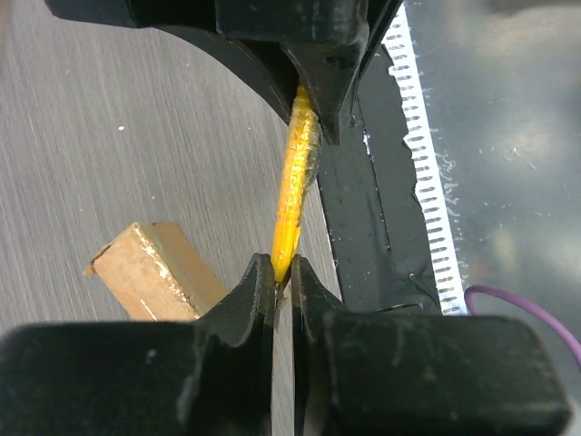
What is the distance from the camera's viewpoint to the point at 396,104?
1.232 ft

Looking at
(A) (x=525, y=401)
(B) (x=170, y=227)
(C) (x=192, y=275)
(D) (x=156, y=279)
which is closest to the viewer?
(A) (x=525, y=401)

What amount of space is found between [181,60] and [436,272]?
1.153ft

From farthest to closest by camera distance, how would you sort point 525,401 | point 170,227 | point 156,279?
point 170,227 > point 156,279 > point 525,401

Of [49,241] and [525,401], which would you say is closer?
[525,401]

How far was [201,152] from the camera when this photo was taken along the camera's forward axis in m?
0.37

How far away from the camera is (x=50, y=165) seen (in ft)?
1.22

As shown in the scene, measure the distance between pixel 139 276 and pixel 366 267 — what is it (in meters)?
0.22

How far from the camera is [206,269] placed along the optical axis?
1.210 feet

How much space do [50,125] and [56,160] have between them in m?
0.04

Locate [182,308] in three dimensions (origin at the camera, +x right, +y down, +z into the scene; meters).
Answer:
(-0.085, 0.069, 0.280)

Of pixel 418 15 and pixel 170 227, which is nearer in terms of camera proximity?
pixel 170 227

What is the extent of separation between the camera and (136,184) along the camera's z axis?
0.37 metres

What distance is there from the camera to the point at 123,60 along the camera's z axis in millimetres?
371

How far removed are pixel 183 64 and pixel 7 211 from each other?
0.794ft

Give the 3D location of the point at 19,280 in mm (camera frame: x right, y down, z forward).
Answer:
(-288, 64, 374)

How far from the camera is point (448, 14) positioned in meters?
0.38

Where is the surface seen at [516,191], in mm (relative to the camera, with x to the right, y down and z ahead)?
(242, -31, 381)

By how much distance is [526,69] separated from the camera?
14.93 inches

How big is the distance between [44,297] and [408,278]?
1.268ft

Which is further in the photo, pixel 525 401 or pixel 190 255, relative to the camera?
pixel 190 255

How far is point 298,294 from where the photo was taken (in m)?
0.10

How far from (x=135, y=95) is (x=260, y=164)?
14.9 cm
